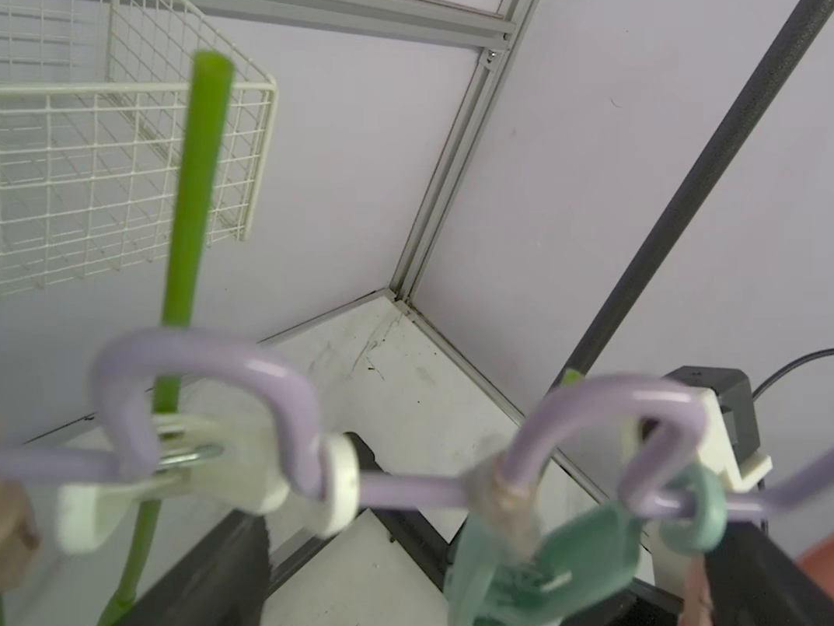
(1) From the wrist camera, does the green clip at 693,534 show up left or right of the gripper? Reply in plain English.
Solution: For alignment with the green clip at 693,534, the direction of travel is right.
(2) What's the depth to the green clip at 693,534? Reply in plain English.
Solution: The green clip at 693,534 sits 8.3 centimeters from the camera.
